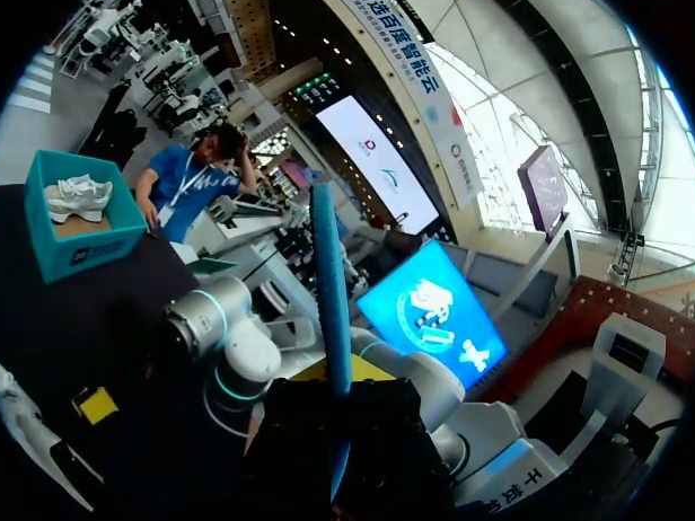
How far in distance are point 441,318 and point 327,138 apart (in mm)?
6743

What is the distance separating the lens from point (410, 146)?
20.476 feet

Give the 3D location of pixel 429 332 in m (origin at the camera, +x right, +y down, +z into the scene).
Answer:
(0.521, 0.455, 1.412)

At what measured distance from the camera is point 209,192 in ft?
3.90

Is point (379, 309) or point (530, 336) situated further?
point (530, 336)

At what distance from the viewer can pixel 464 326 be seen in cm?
140.6

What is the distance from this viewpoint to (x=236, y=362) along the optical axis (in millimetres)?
330

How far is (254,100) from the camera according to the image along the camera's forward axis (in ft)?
19.05

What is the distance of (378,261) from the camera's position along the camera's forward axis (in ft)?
21.35

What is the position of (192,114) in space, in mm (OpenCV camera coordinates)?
(-3273, -3110, 3550)

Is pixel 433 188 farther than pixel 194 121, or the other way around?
pixel 433 188

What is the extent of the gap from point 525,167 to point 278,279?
94.87 inches

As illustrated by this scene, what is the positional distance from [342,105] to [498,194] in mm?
5360

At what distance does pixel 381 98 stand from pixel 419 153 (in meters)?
2.00

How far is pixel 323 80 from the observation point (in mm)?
5983

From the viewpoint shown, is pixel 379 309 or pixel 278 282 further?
pixel 278 282

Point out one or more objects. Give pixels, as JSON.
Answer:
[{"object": "insole", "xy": [332, 293]}]

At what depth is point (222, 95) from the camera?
16.732 ft
